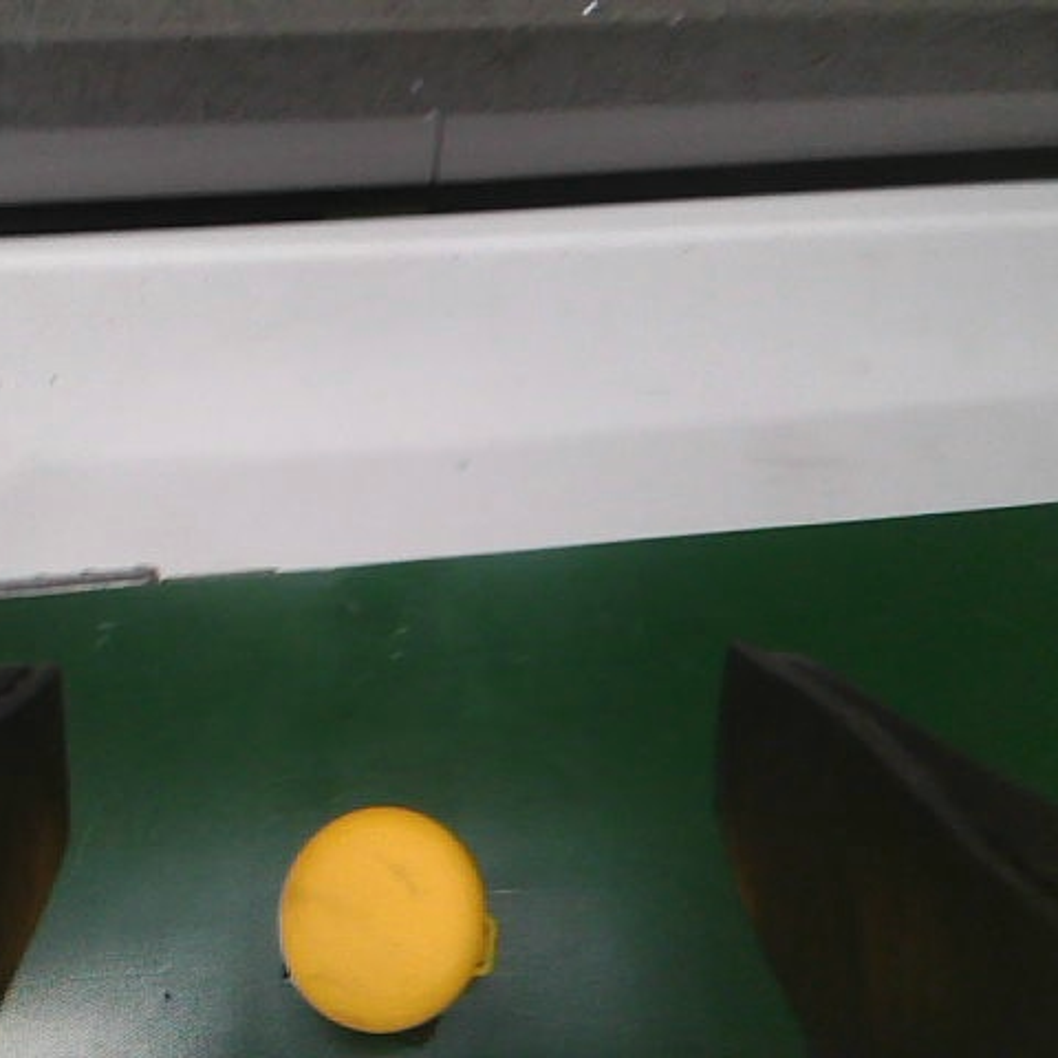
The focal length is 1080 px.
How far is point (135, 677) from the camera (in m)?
0.29
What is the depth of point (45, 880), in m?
0.10
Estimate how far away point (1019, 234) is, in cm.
45.6
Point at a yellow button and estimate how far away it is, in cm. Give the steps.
Location: (384, 924)
Edges: (282, 953), (483, 886)
Apparent size = √((483 - 282)² + (953 - 886)²) = 212 px
Actual size ≈ 4.5 cm
Depth = focal length × actual size / apparent size = 1080 × 4.5 / 212 = 22.9 cm
